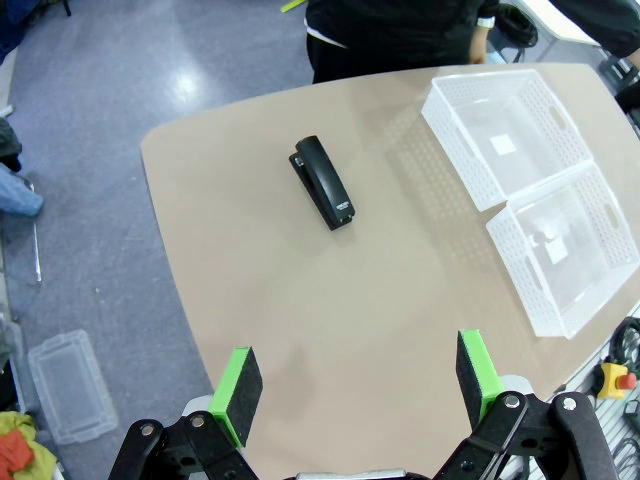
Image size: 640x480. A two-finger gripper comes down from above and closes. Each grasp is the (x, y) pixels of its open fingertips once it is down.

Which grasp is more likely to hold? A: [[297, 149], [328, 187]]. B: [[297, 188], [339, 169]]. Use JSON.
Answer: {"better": "B", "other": "finger_hits_object"}

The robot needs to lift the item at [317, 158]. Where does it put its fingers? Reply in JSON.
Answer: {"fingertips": [[300, 198], [339, 167]]}

